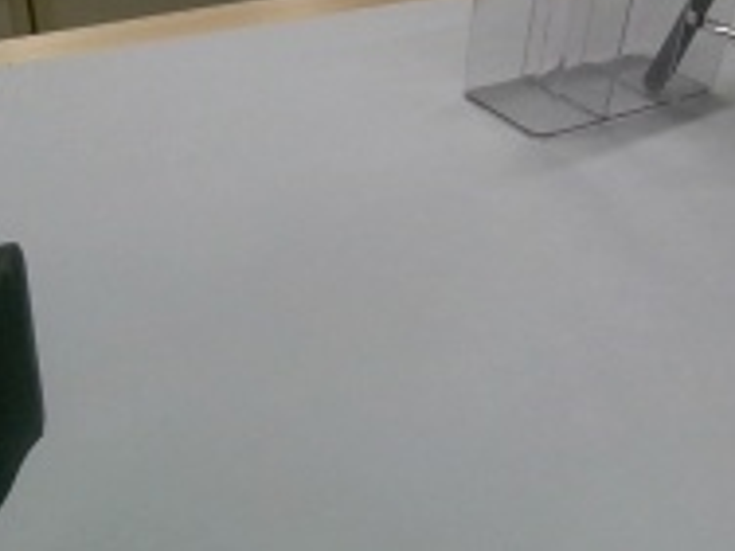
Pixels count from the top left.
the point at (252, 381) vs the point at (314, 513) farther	the point at (252, 381)
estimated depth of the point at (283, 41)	46.4 cm
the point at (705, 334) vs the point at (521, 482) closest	the point at (521, 482)
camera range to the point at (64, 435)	22.7 cm
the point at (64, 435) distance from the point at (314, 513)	7.1 cm
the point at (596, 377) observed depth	25.8 cm
